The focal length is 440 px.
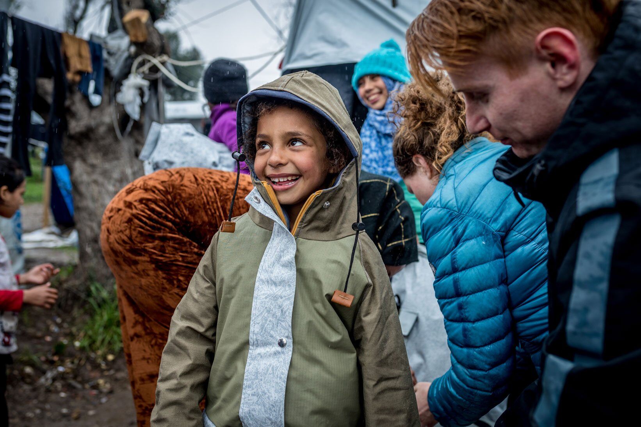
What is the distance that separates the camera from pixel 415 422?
4.81ft

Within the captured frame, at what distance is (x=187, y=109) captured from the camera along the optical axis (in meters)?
16.6

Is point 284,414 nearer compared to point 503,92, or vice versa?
point 503,92

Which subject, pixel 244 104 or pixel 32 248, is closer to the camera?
pixel 244 104

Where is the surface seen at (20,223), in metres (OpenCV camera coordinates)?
(-4.23, 0.13, 6.24)

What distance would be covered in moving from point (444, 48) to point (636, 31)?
347mm

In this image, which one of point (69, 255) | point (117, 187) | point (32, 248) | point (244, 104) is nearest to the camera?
point (244, 104)

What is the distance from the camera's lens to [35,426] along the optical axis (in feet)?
12.3

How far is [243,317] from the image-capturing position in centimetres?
147

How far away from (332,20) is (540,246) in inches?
162

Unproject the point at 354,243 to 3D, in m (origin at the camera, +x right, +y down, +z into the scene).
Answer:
(0.12, 0.10, 1.52)

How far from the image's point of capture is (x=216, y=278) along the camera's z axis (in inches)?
60.2

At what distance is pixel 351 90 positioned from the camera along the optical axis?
4344 millimetres

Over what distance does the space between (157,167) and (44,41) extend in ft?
10.0

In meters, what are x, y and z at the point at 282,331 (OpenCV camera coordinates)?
(-0.12, 0.38, 1.42)

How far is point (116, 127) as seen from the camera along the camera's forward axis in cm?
576

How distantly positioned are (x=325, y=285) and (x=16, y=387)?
4237 millimetres

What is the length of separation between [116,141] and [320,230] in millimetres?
5156

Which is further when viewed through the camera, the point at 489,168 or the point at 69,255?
the point at 69,255

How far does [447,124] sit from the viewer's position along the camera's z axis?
1718 mm

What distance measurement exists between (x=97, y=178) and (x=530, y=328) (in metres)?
5.66

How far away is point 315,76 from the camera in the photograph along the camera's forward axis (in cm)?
167

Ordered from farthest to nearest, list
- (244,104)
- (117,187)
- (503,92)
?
(117,187) > (244,104) > (503,92)
